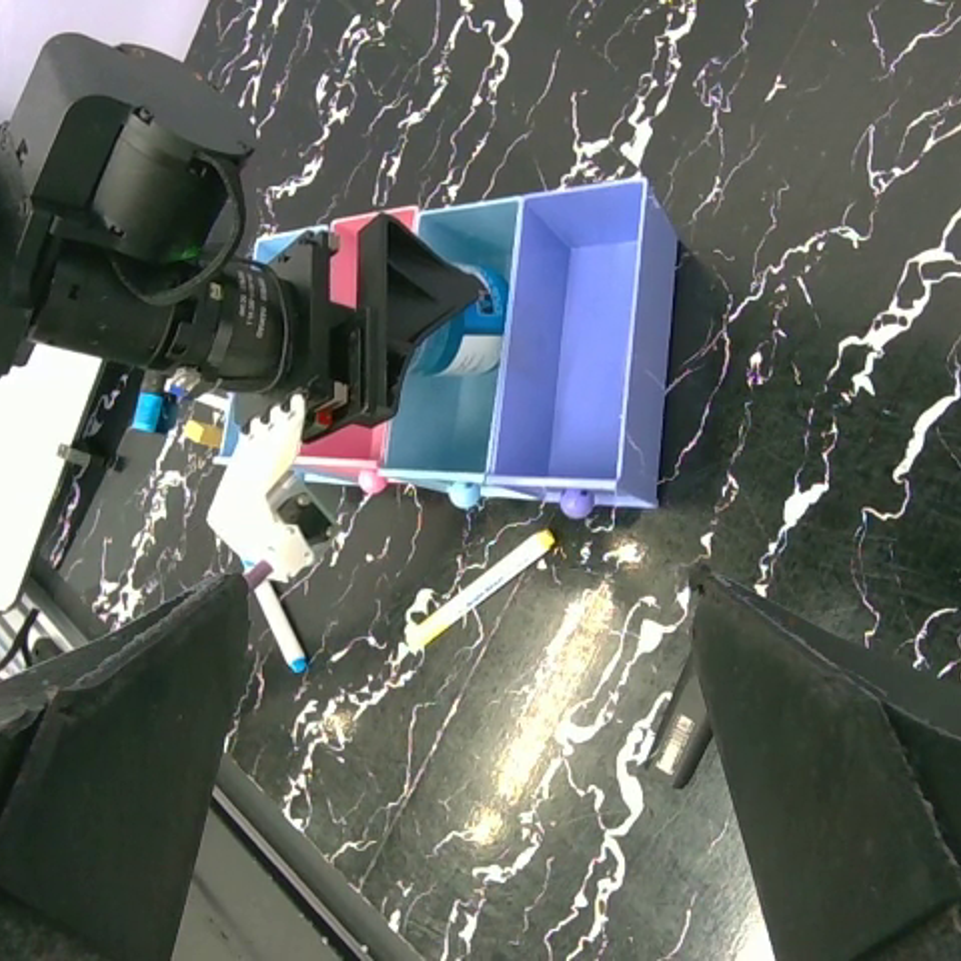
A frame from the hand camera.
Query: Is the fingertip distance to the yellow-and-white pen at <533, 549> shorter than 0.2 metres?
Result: no
